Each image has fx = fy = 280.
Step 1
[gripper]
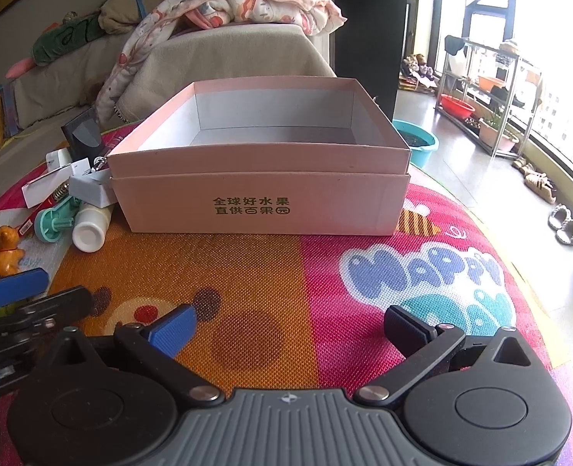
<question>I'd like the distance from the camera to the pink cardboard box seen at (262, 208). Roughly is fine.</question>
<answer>19cm.</answer>
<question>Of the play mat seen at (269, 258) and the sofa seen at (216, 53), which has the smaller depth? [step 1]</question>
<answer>The play mat.</answer>
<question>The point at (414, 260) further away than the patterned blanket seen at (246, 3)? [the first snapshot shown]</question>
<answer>No.</answer>
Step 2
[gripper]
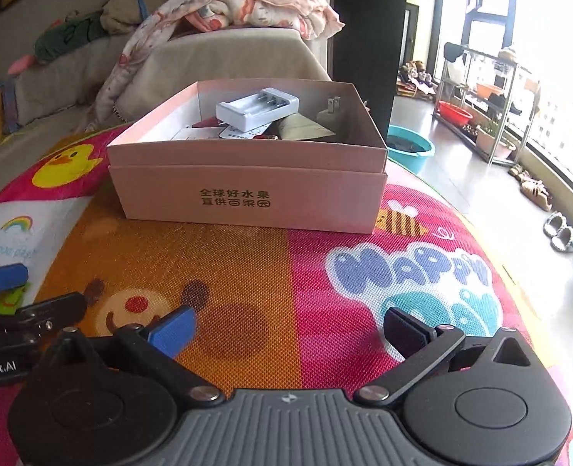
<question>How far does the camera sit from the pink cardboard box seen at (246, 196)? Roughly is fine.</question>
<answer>19cm.</answer>
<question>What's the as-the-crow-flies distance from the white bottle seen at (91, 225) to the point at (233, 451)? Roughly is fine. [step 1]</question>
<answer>19cm.</answer>
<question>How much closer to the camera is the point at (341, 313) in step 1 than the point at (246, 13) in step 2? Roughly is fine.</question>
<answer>23cm.</answer>
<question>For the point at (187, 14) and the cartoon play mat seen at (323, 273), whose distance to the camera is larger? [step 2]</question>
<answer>The point at (187, 14).</answer>
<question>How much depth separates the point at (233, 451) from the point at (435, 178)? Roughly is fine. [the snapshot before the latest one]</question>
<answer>129cm.</answer>
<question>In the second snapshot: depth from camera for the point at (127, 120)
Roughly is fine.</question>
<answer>41cm.</answer>
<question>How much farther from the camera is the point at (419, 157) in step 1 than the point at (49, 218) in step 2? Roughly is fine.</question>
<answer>99cm.</answer>
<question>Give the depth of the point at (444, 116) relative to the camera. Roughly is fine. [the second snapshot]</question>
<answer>217cm.</answer>
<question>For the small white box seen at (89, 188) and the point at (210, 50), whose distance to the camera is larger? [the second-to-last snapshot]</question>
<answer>The point at (210, 50).</answer>
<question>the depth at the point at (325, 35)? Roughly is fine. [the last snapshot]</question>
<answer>53cm.</answer>
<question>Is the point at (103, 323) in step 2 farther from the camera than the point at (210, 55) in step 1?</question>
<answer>No.</answer>
